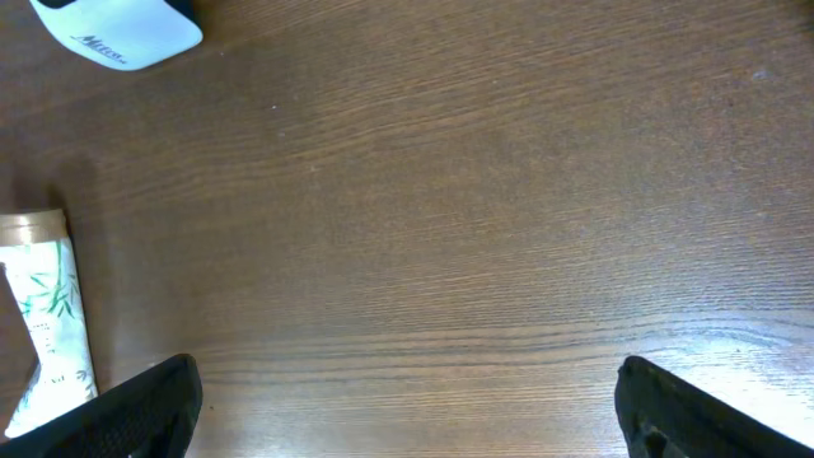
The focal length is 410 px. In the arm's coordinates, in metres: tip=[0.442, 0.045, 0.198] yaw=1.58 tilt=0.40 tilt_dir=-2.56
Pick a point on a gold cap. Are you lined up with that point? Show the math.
Gold cap: pixel (38, 227)
Where the gripper would land: (469, 251)
Gap right in the image ≈ -0.351 m
Gap up in the image ≈ 0.012 m
Image right, in the arm's axes = (cos(yaw), sin(yaw)) = (cos(1.58), sin(1.58)) = (-0.009, 1.000)
Image up, in the arm's axes = (-sin(yaw), cos(yaw)) = (-1.000, -0.009)
Move = gap right × image right + gap up × image up = -0.351 × (-0.009, 1.000) + 0.012 × (-1.000, -0.009) = (-0.009, -0.351) m
Target = tip + move = (0.442, 0.045) + (-0.009, -0.351) = (0.433, -0.306) m
Length of the move = √((-0.009)² + (-0.351)²) = 0.351 m
Lined up (within 0.02 m)? 0.351 ≥ 0.02, so no
